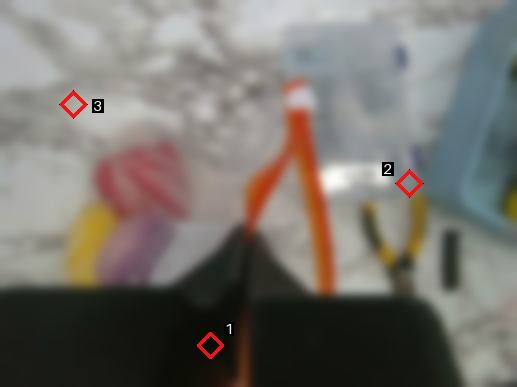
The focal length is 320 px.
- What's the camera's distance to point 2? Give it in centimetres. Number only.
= 36.0
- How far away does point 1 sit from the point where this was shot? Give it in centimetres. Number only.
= 5.3
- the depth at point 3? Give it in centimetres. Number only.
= 33.3
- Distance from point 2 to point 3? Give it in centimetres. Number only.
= 37.9
